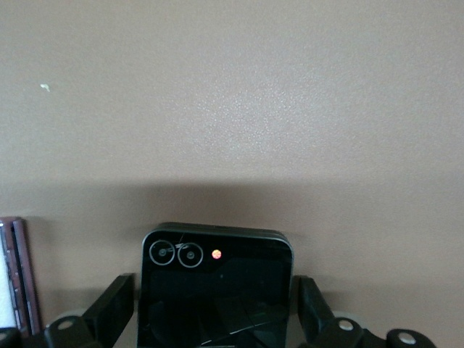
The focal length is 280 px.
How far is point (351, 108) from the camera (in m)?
0.14
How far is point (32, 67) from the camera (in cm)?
14.0
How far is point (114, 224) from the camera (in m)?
0.14
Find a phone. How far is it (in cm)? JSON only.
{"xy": [214, 289], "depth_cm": 13.2}
